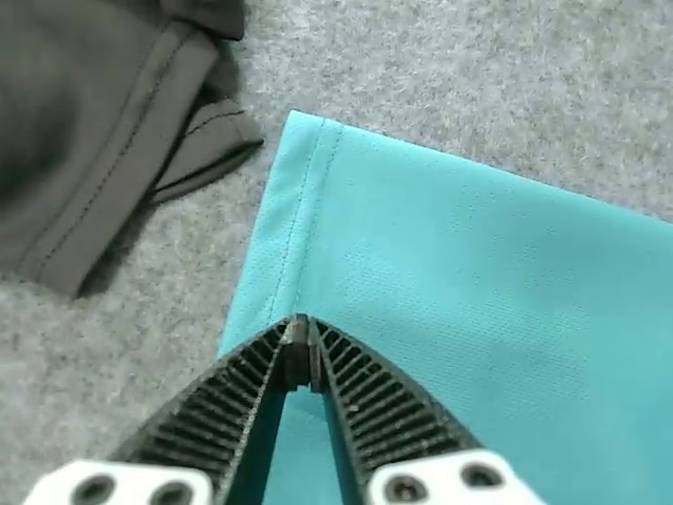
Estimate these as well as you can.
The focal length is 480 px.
the depth at the surface at (367,428) in cm? Return JSON. Answer: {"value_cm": 8.6}
Let me know the depth of the surface at (95,283). (Unit: cm) Return JSON. Answer: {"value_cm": 14.6}
Please tell me the depth of the surface at (353,447) as seen from the camera. (Unit: cm) Return JSON. Answer: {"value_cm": 8.2}
